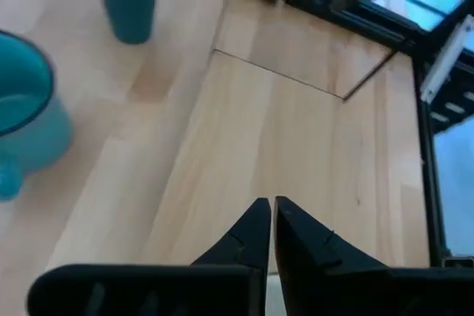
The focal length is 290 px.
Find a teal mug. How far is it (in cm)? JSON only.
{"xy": [9, 145], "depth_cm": 23.6}
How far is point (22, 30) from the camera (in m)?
0.36
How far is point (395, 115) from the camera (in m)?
0.51
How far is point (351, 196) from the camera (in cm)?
41.2
